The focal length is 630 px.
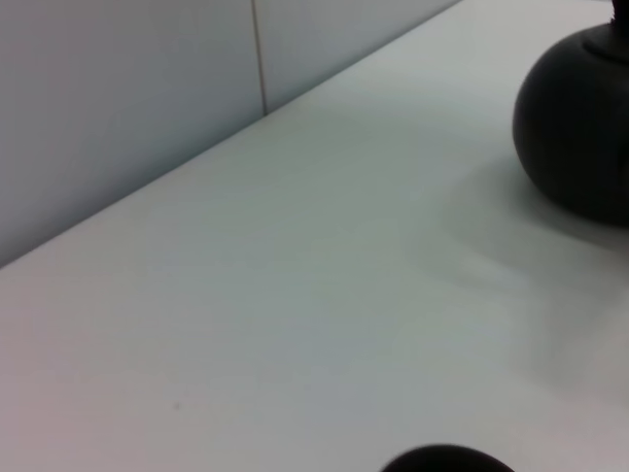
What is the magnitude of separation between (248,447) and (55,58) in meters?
0.242

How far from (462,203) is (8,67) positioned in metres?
0.259

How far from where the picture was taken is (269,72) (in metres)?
0.494

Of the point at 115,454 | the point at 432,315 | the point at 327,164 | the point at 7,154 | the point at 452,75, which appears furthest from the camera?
the point at 452,75

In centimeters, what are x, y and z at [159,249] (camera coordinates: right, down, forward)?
(-8.7, 0.8, 34.9)

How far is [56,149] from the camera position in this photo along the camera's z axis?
0.364m

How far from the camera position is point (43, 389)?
0.268 meters

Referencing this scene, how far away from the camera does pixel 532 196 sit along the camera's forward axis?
14.55 inches

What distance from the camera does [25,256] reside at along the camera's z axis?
35.2 cm

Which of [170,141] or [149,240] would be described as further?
[170,141]

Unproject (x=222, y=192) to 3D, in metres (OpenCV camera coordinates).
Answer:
(-0.058, -0.028, 0.399)

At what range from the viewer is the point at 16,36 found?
0.328 m

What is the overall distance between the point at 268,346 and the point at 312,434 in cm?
5.2

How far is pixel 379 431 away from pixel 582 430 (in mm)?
74

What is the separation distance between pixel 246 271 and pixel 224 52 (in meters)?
0.197

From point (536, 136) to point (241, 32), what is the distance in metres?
0.233

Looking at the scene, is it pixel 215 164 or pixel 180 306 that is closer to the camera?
pixel 180 306

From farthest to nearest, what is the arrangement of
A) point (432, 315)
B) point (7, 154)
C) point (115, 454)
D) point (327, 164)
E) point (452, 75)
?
point (452, 75)
point (327, 164)
point (7, 154)
point (432, 315)
point (115, 454)

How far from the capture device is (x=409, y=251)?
1.089ft

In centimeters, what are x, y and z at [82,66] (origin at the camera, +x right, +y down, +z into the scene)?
(-13.4, -9.8, 36.3)

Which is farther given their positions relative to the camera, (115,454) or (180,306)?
(180,306)

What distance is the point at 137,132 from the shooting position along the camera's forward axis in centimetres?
40.8

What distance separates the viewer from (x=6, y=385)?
0.271 metres
